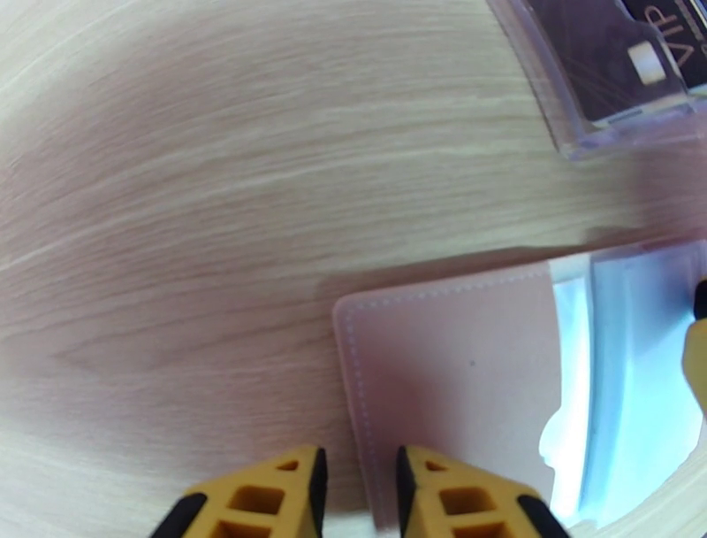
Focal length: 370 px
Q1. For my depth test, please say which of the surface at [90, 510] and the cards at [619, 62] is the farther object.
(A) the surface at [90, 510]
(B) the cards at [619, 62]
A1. (A) the surface at [90, 510]

